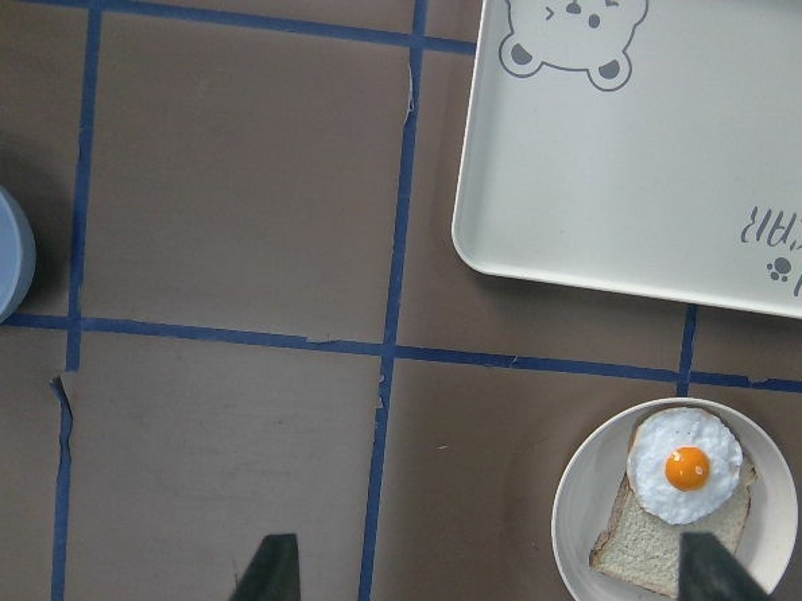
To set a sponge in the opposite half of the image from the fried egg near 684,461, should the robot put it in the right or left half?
left
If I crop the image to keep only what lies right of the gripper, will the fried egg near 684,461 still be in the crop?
yes
